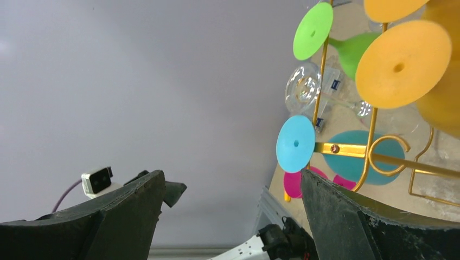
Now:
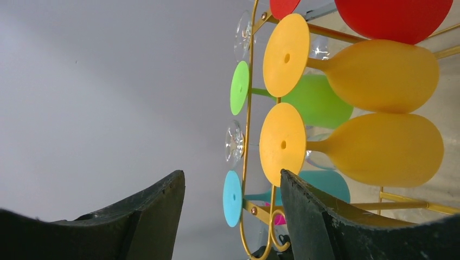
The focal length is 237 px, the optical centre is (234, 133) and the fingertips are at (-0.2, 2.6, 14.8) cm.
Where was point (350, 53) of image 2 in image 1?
out of view
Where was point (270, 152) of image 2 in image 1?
[374, 80]
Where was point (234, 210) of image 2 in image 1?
[296, 156]
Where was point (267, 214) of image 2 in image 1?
[361, 147]
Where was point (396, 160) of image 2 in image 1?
out of view
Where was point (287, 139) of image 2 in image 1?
[408, 60]
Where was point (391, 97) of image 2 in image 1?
out of view
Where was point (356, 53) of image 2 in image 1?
out of view
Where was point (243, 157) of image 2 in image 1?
[315, 100]
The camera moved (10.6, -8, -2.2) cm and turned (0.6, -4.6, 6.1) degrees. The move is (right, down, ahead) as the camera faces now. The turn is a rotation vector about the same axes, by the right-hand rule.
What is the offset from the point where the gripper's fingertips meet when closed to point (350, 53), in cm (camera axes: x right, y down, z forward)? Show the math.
In image 1: out of view, so can't triangulate
Estimated depth ~ 24.1 cm
Right of the camera = (x - centre x) * depth / focal length = (350 - 234) * 24.1 / 237 = 11.8 cm
Down from the camera = (y - centre y) * depth / focal length = (53 - 133) * 24.1 / 237 = -8.1 cm
Offset = (right, down, depth) - fingertips = (11.8, -8.1, 24.1) - (-0.2, 2.6, 14.8) = (12.0, -10.7, 9.3) cm
Would the fingertips close on that exact spot? no
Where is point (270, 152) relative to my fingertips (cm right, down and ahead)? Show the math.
In image 1: (374, 80)
Lens distortion: small
With the camera's turn undone = (374, 80) rotated by (-0.6, 4.6, -6.1) degrees = (394, 64)
Disparity in x = 394 - 270 = 124 px
Pixels from centre = 394 - 234 = 160 px
Depth = (focal length * move right - pixels from centre * move ahead) / disparity = (237 * 10.6 - 160 * (-2.2)) / 124 = (2512.2 - (-352)) / 124 = 2864.2 / 124 = 23.1 cm
Right of the camera = (x - centre x) * depth / focal length = (270 - 234) * 23.1 / 237 = 3.5 cm
Down from the camera = (y - centre y) * depth / focal length = (152 - 133) * 23.1 / 237 = 1.9 cm
Offset = (right, down, depth) - fingertips = (3.5, 1.9, 23.1) - (-0.2, 2.6, 14.8) = (3.7, -0.7, 8.3) cm
Would the fingertips close on that exact spot? no
